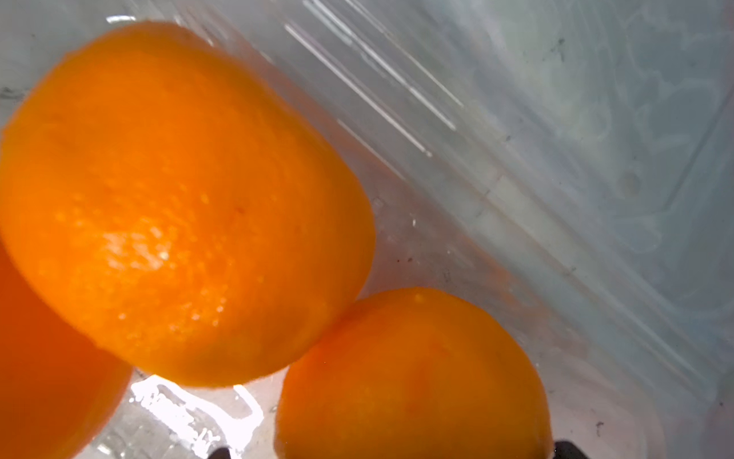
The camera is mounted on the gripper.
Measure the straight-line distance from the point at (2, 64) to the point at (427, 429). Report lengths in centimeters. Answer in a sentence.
In the real scene, the point at (2, 64) and the point at (427, 429) are separated by 17.0 cm, point to point.
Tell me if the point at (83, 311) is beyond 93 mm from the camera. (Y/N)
N
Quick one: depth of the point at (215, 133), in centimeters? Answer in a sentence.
From the viewpoint of this photo, the point at (215, 133) is 7.2 cm away.
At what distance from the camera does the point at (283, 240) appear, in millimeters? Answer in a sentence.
Relative to the camera, the point at (283, 240) sits at a depth of 76 mm.
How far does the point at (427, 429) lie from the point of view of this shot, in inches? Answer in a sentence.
The range from the camera to the point at (427, 429) is 3.3 in.
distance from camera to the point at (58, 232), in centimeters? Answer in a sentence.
Seen from the camera, the point at (58, 232) lies at a depth of 6.8 cm.
